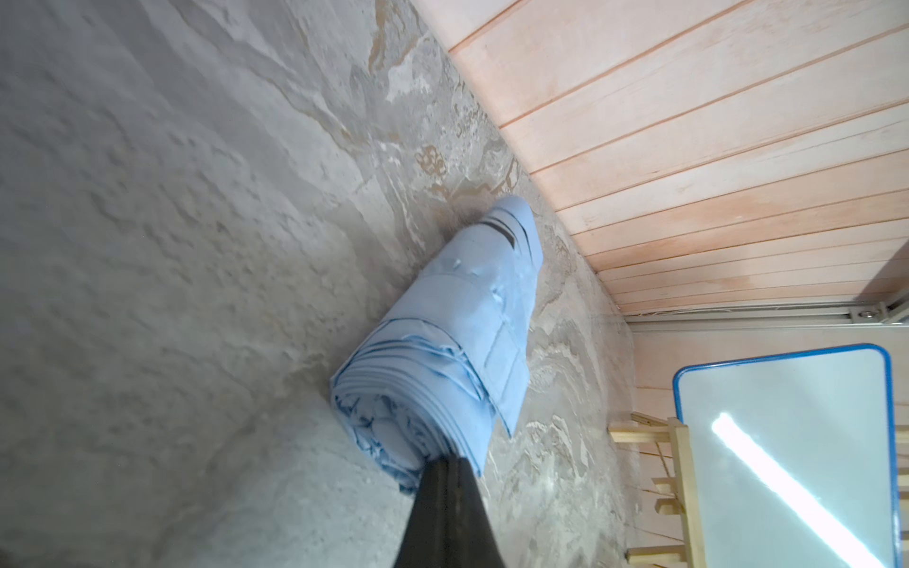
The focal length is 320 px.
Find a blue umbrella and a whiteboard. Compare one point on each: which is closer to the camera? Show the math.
Blue umbrella: pixel (457, 319), depth ≈ 10.9 cm
Whiteboard: pixel (787, 443), depth ≈ 36.7 cm
Compare the depths: 10.9 < 36.7
Closer: blue umbrella
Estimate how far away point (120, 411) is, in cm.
7.0
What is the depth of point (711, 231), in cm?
39.4
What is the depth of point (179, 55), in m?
0.086
